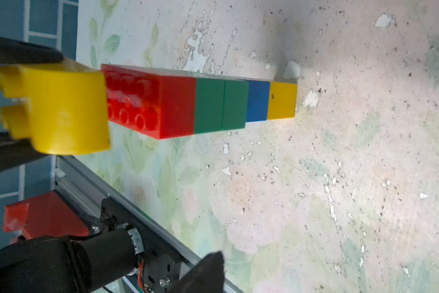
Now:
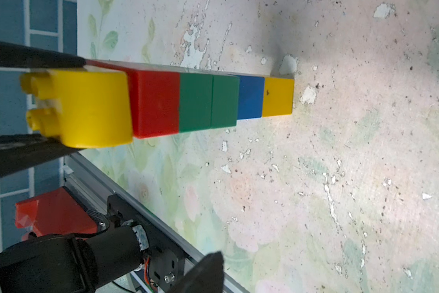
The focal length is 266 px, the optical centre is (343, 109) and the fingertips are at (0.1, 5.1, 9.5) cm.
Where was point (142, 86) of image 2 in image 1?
[163, 90]
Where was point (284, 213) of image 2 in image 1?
[284, 214]
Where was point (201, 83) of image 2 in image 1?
[214, 88]
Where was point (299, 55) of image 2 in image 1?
[302, 60]
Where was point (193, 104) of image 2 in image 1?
[206, 107]
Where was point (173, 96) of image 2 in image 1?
[189, 100]
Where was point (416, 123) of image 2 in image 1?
[414, 126]
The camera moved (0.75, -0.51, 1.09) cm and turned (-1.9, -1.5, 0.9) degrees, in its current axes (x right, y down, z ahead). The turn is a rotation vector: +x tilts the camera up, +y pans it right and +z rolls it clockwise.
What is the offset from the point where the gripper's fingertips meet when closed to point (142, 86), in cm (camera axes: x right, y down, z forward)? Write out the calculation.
In image 1: (163, 90)
Lens distortion: small
Without the rotation = (163, 90) rotated by (1.9, 1.5, -0.9) degrees = (172, 84)
Disparity in x = 172 − 142 = 30 px
Pixels from centre = 172 − 343 = -171 px
Depth = (focal length × move right − pixels from centre × move ahead) / disparity = (266 × 0.75 − (-171) × 1.09) / 30 = (199.5 − (-186.39)) / 30 = 385.89 / 30 = 12.9 cm
Right of the camera = (x − centre x) × depth / focal length = (142 − 343) × 12.9 / 266 = -9.7 cm
Down from the camera = (y − centre y) × depth / focal length = (86 − 109) × 12.9 / 266 = -1.1 cm
From the fingertips = (right, down, depth) − fingertips = (-9.7, -1.1, 12.9) − (0.1, 5.1, 9.5) = (-9.8, -6.2, 3.4) cm
Between the fingers? no
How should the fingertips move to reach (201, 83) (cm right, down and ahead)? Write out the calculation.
In image 1: (214, 88)
Lens distortion: small
Without the rotation = (214, 88) rotated by (1.9, 1.5, -0.9) degrees = (222, 81)
Disparity in x = 222 − 201 = 21 px
Pixels from centre = 222 − 343 = -121 px
Depth = (focal length × move right − pixels from centre × move ahead) / disparity = (266 × 0.75 − (-121) × 1.09) / 21 = (199.5 − (-131.89)) / 21 = 331.39 / 21 = 15.8 cm
Right of the camera = (x − centre x) × depth / focal length = (201 − 343) × 15.8 / 266 = -8.4 cm
Down from the camera = (y − centre y) × depth / focal length = (83 − 109) × 15.8 / 266 = -1.5 cm
From the fingertips = (right, down, depth) − fingertips = (-8.4, -1.5, 15.8) − (0.1, 5.1, 9.5) = (-8.5, -6.6, 6.3) cm
Between the fingers? no
